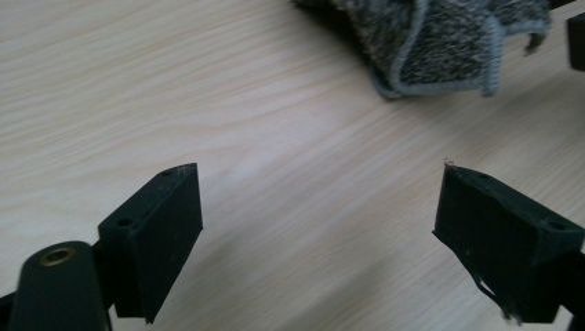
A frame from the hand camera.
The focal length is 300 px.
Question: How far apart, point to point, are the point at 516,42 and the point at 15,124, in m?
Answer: About 0.286 m

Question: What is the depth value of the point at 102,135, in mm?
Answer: About 131 mm

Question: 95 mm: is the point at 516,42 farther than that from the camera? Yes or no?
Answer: Yes

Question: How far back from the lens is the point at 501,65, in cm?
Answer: About 18.4 cm

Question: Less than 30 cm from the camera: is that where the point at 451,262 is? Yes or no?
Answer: Yes

